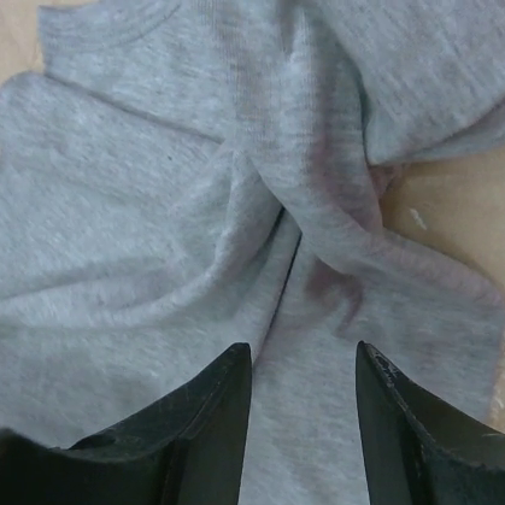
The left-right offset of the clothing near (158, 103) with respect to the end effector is 6.4 cm left.
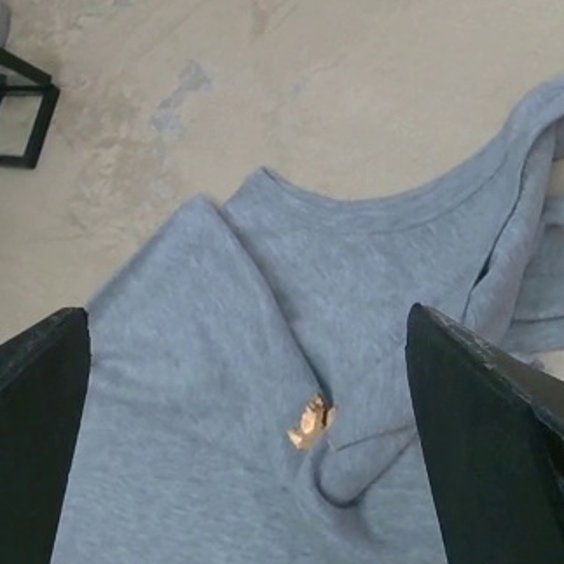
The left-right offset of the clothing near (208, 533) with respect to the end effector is 2.2 cm left.
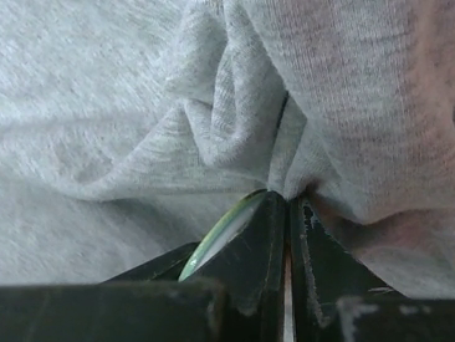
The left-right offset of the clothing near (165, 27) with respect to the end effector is 4.1 cm left.
